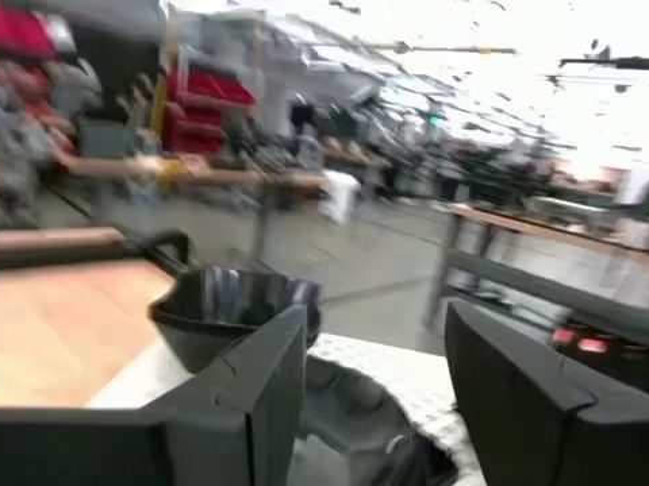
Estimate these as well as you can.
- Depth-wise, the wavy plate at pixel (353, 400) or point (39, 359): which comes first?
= wavy plate at pixel (353, 400)
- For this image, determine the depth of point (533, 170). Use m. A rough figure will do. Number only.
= 3.0
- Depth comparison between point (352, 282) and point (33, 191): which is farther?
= point (352, 282)
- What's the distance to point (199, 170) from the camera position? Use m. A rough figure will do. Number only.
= 2.6
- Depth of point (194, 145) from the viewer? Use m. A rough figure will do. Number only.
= 4.6
